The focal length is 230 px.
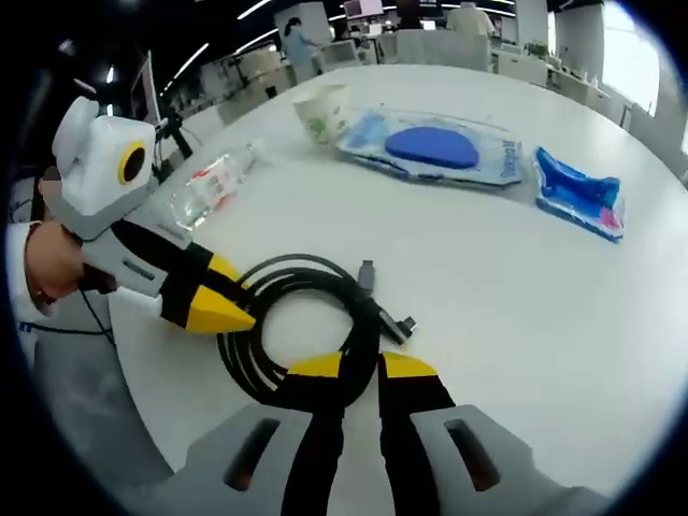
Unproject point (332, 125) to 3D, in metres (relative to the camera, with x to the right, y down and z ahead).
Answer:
(-0.029, -0.154, 0.247)

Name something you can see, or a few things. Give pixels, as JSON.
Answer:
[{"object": "cable", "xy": [312, 323]}]

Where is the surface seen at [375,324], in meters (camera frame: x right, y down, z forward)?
(0.011, 0.042, 0.126)

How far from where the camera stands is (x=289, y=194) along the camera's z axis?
0.24m

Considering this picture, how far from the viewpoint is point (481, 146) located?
0.22 meters

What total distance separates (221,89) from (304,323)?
19.433ft

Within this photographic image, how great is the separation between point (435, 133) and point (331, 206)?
162 mm

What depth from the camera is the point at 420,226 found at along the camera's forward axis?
180mm

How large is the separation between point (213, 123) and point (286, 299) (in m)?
2.12

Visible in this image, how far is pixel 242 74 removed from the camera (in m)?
3.53

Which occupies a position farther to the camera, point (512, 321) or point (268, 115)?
point (268, 115)

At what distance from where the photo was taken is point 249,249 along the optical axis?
0.20 m

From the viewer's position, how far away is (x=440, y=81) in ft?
1.50

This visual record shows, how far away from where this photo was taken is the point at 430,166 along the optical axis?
0.716ft

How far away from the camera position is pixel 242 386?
12.1 centimetres

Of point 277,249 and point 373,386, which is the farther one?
point 277,249

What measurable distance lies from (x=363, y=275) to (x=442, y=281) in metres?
0.06

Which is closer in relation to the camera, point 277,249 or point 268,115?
point 277,249
